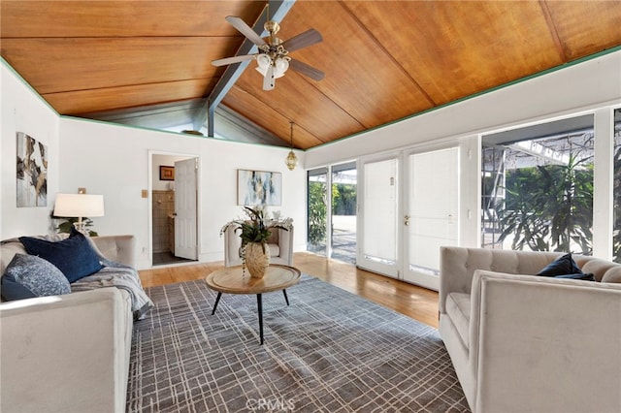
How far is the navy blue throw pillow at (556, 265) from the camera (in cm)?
146.1
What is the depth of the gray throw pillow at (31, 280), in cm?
140.1
